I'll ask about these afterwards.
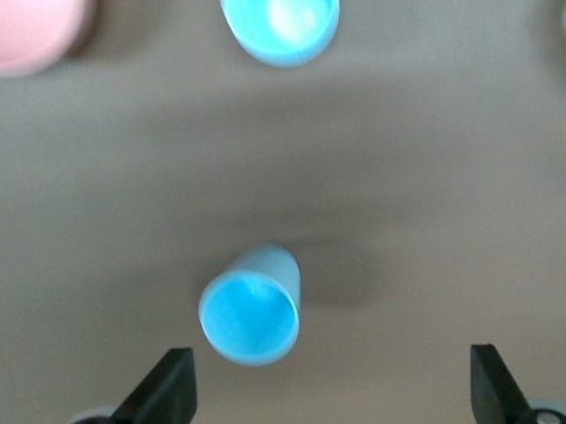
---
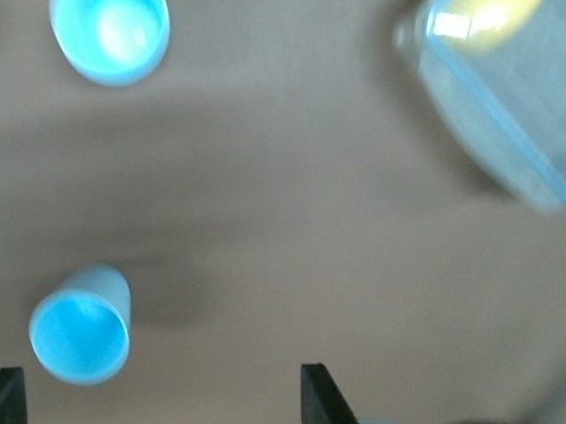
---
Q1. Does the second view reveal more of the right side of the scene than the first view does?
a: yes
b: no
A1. a

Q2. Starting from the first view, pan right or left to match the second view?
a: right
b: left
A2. a

